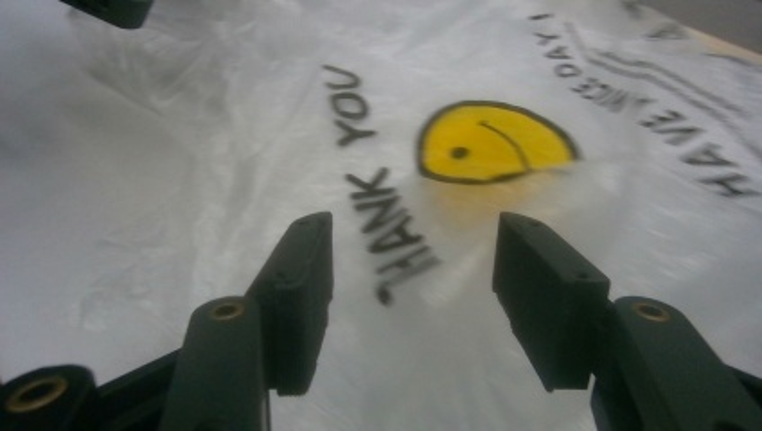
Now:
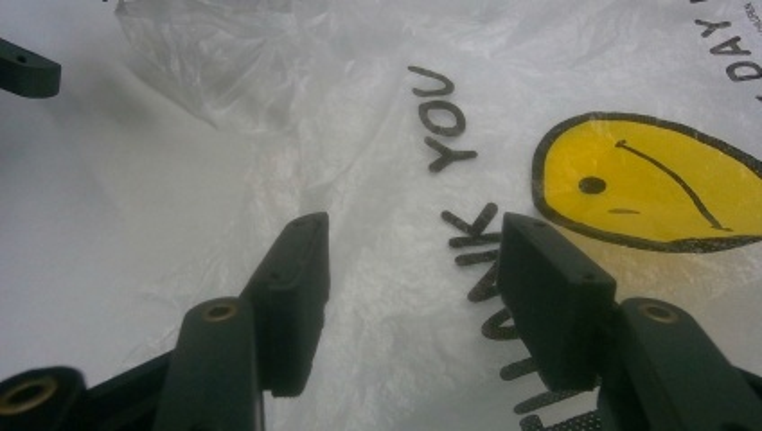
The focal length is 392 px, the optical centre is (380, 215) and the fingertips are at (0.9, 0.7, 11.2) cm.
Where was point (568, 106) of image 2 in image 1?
[447, 96]
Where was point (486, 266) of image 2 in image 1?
[377, 210]
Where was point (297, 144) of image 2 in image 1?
[231, 126]
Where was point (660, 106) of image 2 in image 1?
[512, 96]
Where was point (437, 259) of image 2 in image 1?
[340, 207]
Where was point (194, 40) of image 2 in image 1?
[140, 42]
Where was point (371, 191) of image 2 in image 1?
[290, 159]
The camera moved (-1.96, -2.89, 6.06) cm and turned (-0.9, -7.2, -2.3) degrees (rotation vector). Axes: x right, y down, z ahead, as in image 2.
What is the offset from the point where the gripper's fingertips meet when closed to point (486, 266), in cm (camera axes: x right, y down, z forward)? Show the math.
In image 1: (377, 210)
Lens distortion: small
Corrected for the turn = (377, 210) rotated by (0.9, 7.2, 2.3) degrees = (427, 205)
Parallax in y = 205 - 266 = -61 px
Pixels from centre = 205 - 215 = -10 px
Depth = (focal length · move down - pixels from centre · move ahead) / parallax = (392 · (-2.89) - (-10) · 6.06) / (-61) = (-1132.88 - (-60.6)) / (-61) = -1072.28 / (-61) = 17.6 cm
Right of the camera = (x - centre x) · depth / focal length = (486 - 380) · 17.6 / 392 = 4.8 cm
Down from the camera = (y - centre y) · depth / focal length = (266 - 215) · 17.6 / 392 = 2.3 cm
Offset = (right, down, depth) - fingertips = (4.8, 2.3, 17.6) - (0.9, 0.7, 11.2) = (3.9, 1.6, 6.4) cm
Would closing now pinch that exact spot? no
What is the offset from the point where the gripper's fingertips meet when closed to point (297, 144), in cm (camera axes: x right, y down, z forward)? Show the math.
In image 1: (231, 126)
Lens distortion: small
Corrected for the turn = (231, 126) rotated by (0.9, 7.2, 2.3) degrees = (288, 118)
Parallax in y = 118 - 144 = -26 px
Pixels from centre = 118 - 215 = -97 px
Depth = (focal length · move down - pixels from centre · move ahead) / parallax = (392 · (-2.89) - (-97) · 6.06) / (-26) = (-1132.88 - (-587.82)) / (-26) = -545.06 / (-26) = 21.0 cm
Right of the camera = (x - centre x) · depth / focal length = (297 - 380) · 21.0 / 392 = -4.4 cm
Down from the camera = (y - centre y) · depth / focal length = (144 - 215) · 21.0 / 392 = -3.8 cm
Offset = (right, down, depth) - fingertips = (-4.4, -3.8, 21.0) - (0.9, 0.7, 11.2) = (-5.3, -4.5, 9.8) cm
Would closing now pinch that exact spot? no
